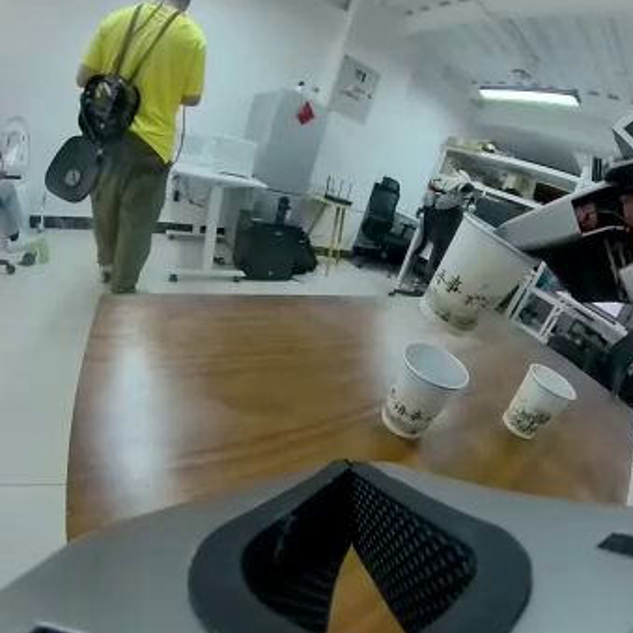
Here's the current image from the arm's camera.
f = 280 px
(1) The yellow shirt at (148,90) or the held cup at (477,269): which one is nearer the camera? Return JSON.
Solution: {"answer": "held cup"}
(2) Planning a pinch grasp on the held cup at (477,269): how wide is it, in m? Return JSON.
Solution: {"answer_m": 0.060}
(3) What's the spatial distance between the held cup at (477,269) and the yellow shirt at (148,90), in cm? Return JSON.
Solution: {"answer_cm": 146.5}
